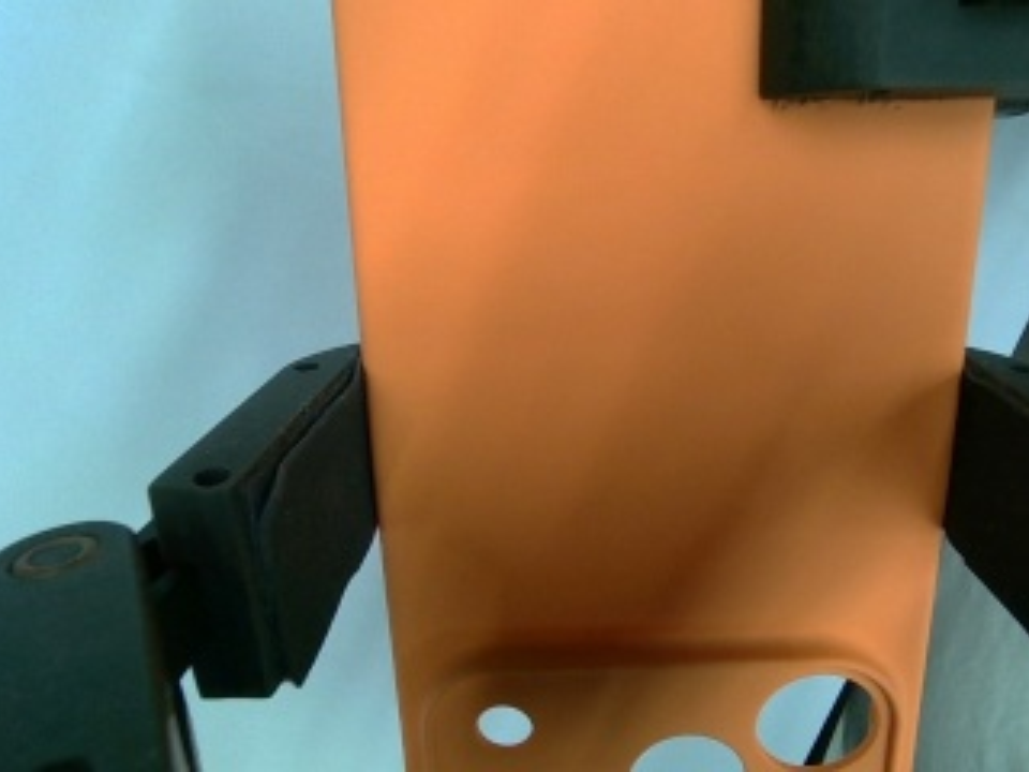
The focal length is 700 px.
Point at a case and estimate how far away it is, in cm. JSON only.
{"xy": [654, 323], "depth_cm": 8.1}
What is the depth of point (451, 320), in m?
0.080
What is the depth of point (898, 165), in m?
0.077
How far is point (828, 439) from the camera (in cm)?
8.6
